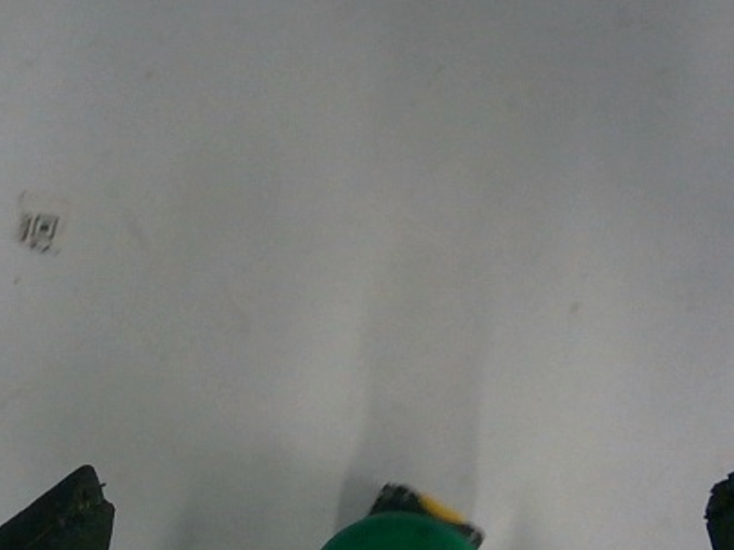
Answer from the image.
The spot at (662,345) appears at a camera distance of 22.6 cm.
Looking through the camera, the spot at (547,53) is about 25.4 cm away.
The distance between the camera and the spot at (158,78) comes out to 25.6 cm.
